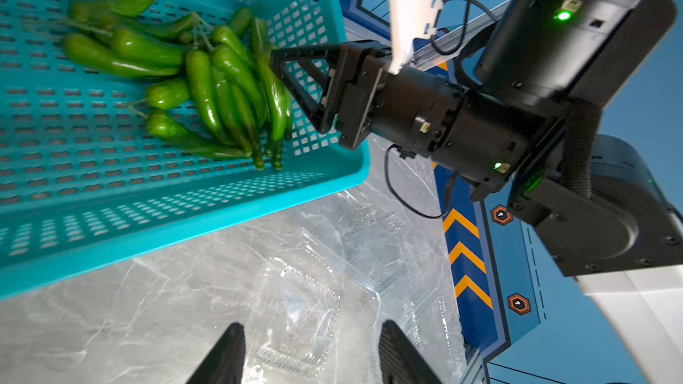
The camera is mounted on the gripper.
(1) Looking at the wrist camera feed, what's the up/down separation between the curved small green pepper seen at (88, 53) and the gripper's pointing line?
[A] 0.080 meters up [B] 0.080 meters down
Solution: A
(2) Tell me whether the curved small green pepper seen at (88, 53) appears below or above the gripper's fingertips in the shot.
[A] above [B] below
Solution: A
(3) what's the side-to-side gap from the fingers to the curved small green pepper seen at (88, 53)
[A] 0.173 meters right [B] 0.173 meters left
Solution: B
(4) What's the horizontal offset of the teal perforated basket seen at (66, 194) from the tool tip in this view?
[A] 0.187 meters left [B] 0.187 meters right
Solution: A
